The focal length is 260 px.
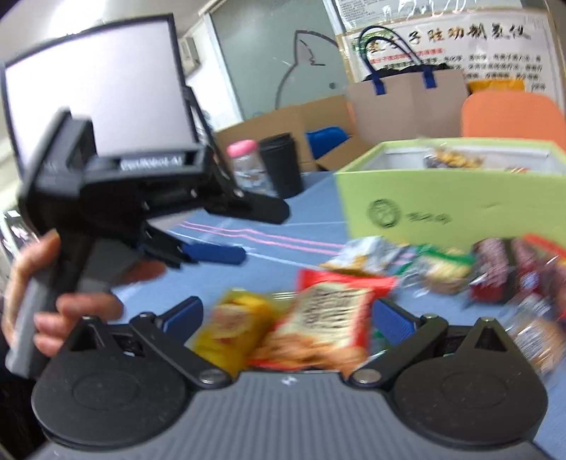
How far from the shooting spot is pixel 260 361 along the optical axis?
17.9cm

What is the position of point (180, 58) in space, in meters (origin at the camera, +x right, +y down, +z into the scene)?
(-0.366, -0.585, 0.668)

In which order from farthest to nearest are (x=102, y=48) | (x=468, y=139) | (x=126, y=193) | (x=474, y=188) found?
(x=102, y=48), (x=468, y=139), (x=474, y=188), (x=126, y=193)

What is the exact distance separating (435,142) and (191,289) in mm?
404

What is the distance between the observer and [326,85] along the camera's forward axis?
115.1 centimetres

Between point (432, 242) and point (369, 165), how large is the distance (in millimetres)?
146

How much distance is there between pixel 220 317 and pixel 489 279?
0.219 m

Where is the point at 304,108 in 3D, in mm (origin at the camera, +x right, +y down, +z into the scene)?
(49, -491, 935)

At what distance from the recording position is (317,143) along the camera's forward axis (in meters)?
0.929

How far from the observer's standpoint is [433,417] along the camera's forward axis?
3.8cm

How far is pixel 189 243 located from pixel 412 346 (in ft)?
0.651

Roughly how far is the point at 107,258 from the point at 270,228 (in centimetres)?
30.5

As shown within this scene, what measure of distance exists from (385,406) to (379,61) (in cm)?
119.0

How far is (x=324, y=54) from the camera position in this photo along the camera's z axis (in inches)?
41.27

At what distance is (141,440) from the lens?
0.031m

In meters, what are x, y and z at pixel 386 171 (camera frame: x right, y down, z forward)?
(0.096, -0.066, 0.251)

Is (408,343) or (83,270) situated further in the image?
(83,270)

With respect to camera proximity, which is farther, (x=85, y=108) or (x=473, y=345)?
(x=85, y=108)

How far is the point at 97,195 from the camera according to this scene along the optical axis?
116mm

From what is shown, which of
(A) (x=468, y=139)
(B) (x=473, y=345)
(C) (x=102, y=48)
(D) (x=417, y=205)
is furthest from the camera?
(C) (x=102, y=48)

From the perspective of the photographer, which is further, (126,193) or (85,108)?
(85,108)

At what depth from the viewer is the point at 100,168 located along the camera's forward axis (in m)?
0.112

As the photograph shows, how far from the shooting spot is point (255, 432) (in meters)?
0.039
